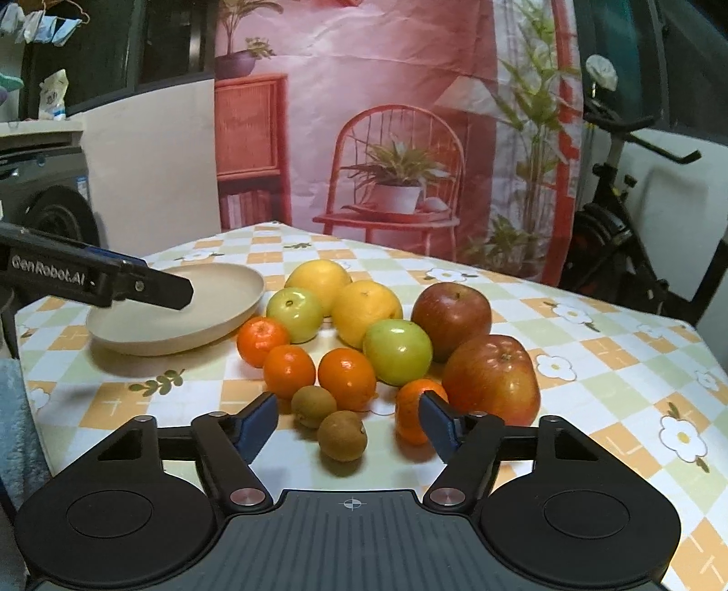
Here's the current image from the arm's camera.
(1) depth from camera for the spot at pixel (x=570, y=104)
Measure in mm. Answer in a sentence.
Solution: The range from the camera to the spot at pixel (x=570, y=104) is 843 mm.
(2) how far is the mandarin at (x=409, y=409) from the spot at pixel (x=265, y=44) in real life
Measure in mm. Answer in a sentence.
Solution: A string stretched from the spot at pixel (x=265, y=44) to the mandarin at (x=409, y=409) would measure 993 mm.
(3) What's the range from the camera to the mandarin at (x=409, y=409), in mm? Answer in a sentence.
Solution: The range from the camera to the mandarin at (x=409, y=409) is 180 mm.
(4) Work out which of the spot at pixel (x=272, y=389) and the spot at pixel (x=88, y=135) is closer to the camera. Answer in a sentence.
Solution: Comparing the spot at pixel (x=272, y=389) and the spot at pixel (x=88, y=135), the smaller distance from the camera belongs to the spot at pixel (x=272, y=389).
